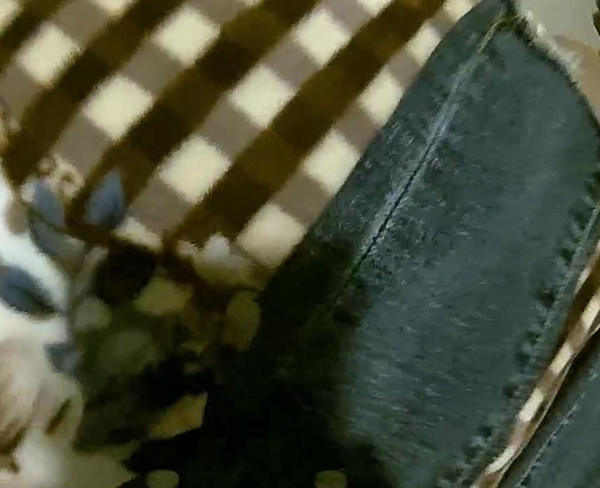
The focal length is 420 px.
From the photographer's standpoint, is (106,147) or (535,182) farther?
(535,182)

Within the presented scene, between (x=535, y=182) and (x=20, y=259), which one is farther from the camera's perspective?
(x=535, y=182)

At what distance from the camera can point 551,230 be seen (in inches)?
5.98

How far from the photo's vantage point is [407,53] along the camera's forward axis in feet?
0.422

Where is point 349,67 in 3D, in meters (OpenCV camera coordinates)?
(0.017, -0.055, 0.122)

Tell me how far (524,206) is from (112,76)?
0.495 ft

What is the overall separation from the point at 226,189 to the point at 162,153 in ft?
0.067

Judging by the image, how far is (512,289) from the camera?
5.82 inches

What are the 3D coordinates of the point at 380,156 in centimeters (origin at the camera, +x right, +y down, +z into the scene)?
(2.6, -2.8, 12.8)

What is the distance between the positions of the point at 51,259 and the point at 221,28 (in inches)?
3.26

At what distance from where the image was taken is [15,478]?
9.8cm

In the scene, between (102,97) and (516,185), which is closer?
(102,97)

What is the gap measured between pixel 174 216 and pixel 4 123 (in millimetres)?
59

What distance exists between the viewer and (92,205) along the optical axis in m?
0.103

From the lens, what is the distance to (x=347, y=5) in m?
0.121

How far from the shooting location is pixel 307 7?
0.118 metres

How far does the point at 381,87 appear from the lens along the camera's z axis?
0.413ft

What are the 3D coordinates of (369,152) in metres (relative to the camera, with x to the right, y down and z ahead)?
(0.022, -0.028, 0.126)

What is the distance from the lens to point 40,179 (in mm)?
98

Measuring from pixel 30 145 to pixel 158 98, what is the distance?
1.53 inches

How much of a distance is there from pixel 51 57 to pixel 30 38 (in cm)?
1.1
